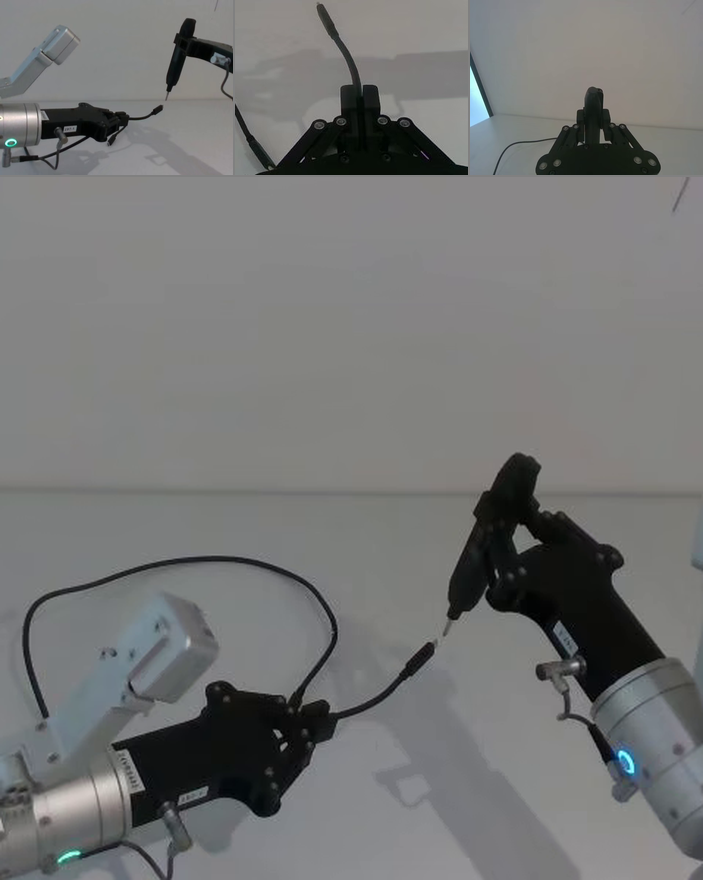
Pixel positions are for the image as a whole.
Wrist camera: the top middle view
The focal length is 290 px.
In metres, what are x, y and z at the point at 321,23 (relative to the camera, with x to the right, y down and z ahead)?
(-0.043, -0.091, 0.405)

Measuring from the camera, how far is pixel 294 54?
35.5 cm

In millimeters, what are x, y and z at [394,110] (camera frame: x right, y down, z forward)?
(41, 21, 277)

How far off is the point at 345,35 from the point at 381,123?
0.238 meters

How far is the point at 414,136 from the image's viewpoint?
0.145m

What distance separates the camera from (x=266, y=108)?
291 mm

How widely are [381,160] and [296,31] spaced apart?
309mm

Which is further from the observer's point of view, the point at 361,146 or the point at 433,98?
the point at 433,98

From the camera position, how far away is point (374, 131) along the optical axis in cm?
15.1

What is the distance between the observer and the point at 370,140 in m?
0.148

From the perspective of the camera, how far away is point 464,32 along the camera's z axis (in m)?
0.343

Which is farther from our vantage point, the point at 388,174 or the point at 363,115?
the point at 363,115

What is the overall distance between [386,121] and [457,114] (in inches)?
5.41

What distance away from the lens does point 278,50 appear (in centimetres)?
36.0

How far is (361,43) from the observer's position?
35.6cm

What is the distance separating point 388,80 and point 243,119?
0.150 m

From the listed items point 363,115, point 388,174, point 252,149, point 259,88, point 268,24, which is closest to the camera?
point 388,174
